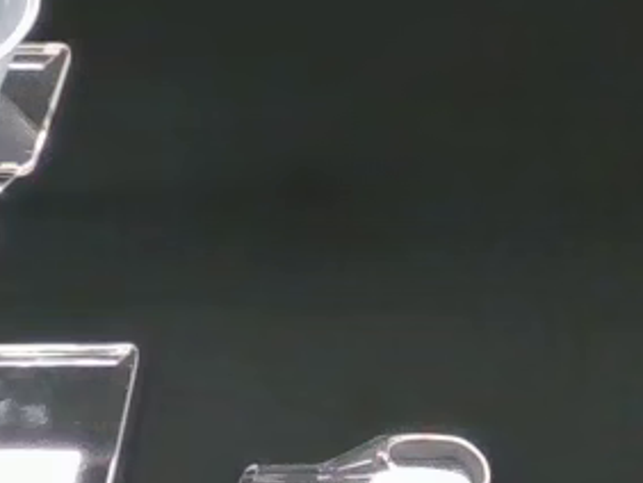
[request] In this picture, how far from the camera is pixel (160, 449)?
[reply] 63.3 centimetres
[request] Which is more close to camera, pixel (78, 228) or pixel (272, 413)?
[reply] pixel (272, 413)
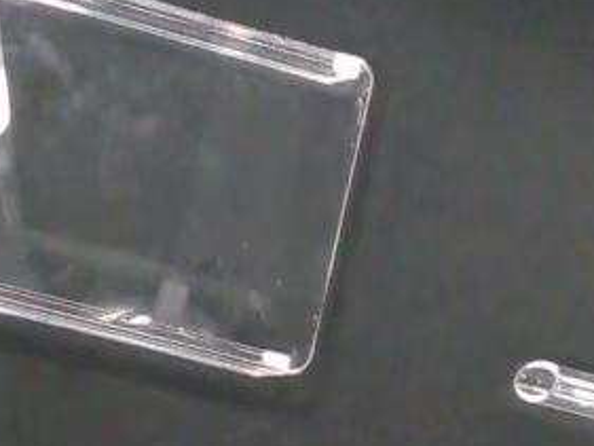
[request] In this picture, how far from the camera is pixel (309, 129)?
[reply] 36.5 centimetres
